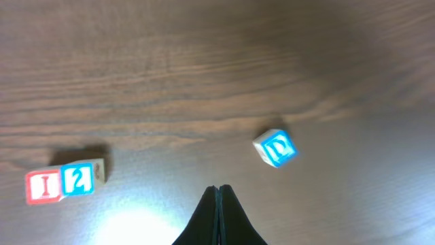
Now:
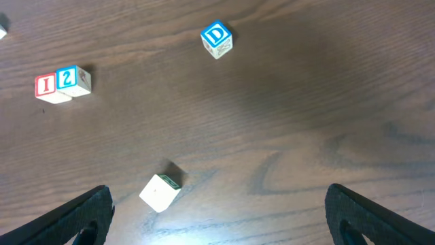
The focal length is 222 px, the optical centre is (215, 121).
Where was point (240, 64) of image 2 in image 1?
[291, 172]
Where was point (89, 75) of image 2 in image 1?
[102, 161]
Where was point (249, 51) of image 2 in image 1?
[303, 157]
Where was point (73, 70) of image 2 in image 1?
[87, 169]
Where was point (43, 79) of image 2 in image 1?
[39, 177]
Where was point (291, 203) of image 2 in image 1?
out of view
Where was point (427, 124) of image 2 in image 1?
out of view
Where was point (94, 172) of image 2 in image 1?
out of view
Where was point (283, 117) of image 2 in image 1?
[325, 236]
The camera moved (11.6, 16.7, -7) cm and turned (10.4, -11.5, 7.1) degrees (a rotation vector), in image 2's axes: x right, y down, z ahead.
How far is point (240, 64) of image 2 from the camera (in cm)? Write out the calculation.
Same point in image 1: (291, 172)
Lens distortion: small
With the camera's turn undone = (291, 172) rotated by (-10.4, 11.5, -7.1) degrees = (362, 210)
Shift in y = 210 - 64 = 146 px
Pixels from centre = 210 - 121 = 89 px
Depth = (focal length * move down - pixels from centre * move ahead) / shift = (222 * 16.7 - 89 * (-7)) / 146 = (3707.4 - (-623)) / 146 = 4330.4 / 146 = 29.7 cm
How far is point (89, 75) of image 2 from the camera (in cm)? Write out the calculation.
Same point in image 1: (102, 161)
Lens distortion: small
With the camera's turn undone = (102, 161) rotated by (-10.4, 11.5, -7.1) degrees = (157, 211)
Shift in y = 211 - 75 = 136 px
Pixels from centre = 211 - 121 = 90 px
Depth = (focal length * move down - pixels from centre * move ahead) / shift = (222 * 16.7 - 90 * (-7)) / 136 = (3707.4 - (-630)) / 136 = 4337.4 / 136 = 31.9 cm
